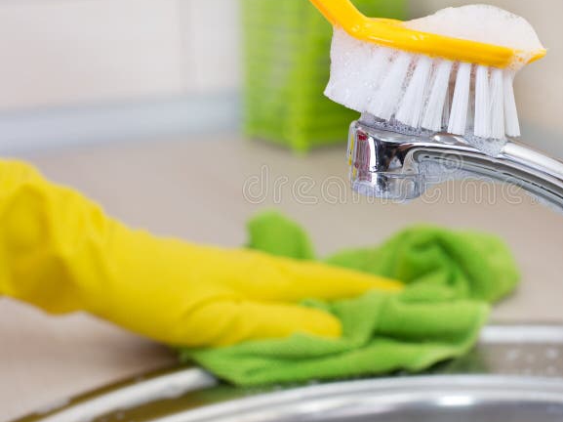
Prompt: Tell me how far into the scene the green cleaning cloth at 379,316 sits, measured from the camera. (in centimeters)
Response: 94.1 cm

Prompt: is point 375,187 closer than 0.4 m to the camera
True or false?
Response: False

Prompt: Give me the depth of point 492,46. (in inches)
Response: 26.9 in

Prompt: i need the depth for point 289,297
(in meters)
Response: 0.980 m

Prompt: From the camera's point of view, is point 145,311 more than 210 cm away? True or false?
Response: False

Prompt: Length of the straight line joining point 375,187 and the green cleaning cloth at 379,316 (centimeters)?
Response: 25.8 cm

